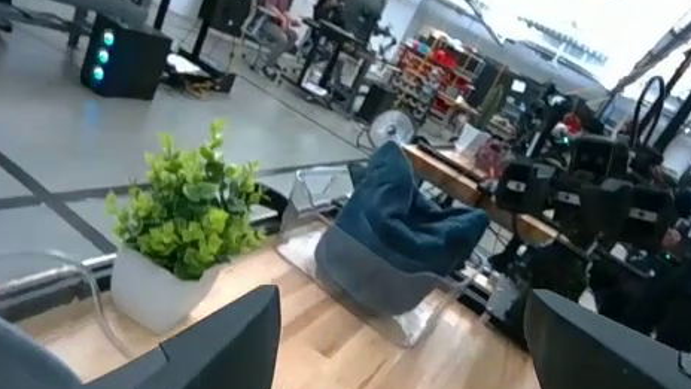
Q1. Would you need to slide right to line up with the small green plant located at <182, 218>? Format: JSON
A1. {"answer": false}

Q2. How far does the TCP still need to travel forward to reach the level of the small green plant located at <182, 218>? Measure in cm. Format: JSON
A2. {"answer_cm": 25.5}

